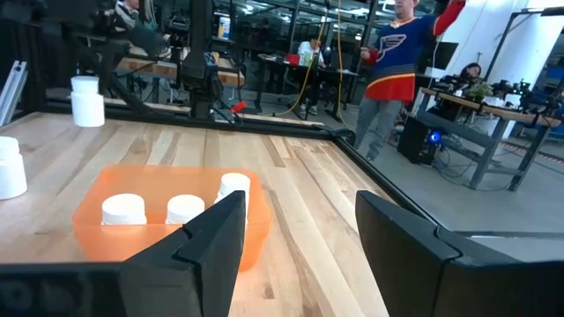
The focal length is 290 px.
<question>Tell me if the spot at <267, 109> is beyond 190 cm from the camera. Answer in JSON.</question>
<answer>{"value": true}</answer>
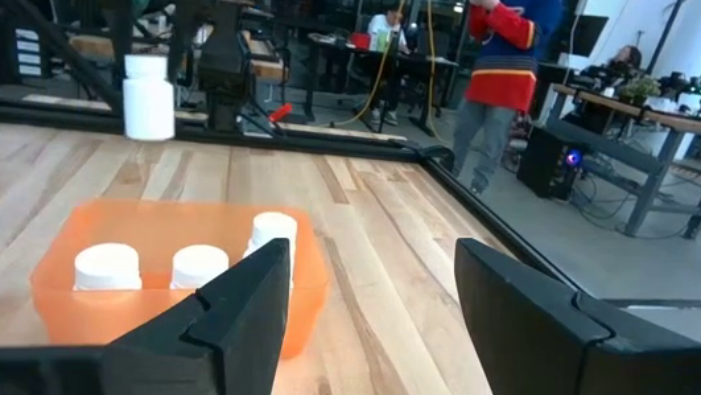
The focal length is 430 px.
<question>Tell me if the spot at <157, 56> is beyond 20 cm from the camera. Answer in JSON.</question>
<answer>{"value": true}</answer>
